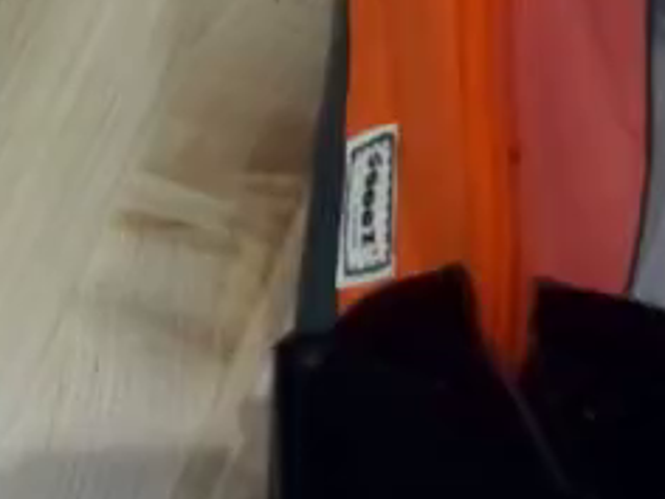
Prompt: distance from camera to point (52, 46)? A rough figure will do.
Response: 287 millimetres, roughly.

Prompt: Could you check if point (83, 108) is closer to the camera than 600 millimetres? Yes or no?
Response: yes

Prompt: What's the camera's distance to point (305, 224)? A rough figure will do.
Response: Estimated at 279 millimetres.

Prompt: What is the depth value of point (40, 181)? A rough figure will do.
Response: 276 millimetres, roughly.

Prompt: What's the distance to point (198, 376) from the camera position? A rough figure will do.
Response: About 266 millimetres from the camera.

